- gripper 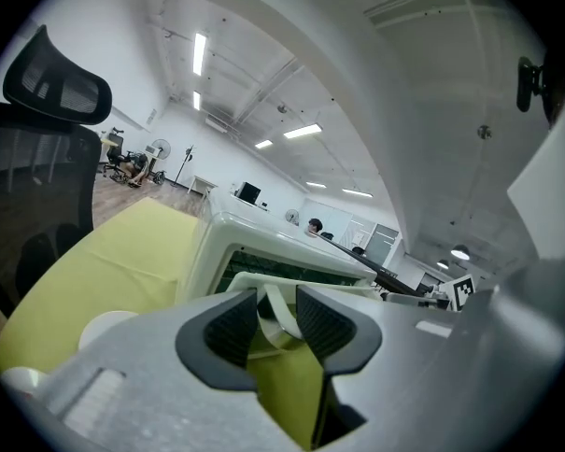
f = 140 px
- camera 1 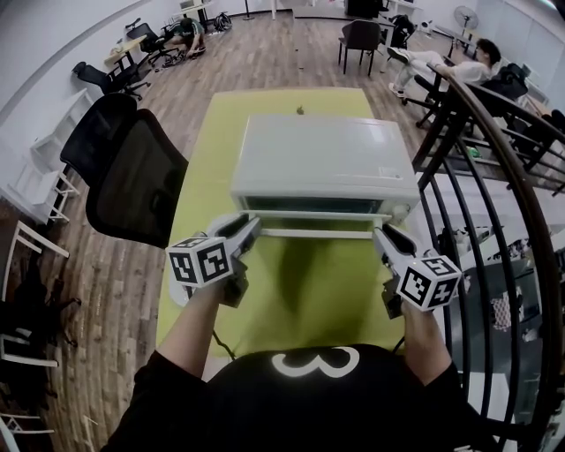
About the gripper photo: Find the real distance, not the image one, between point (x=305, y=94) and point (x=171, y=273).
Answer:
12.5 ft
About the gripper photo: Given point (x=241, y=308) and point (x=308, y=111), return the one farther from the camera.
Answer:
point (x=308, y=111)
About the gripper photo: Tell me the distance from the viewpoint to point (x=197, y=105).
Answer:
10.2 ft
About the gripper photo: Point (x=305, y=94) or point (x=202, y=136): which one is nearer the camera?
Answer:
point (x=305, y=94)
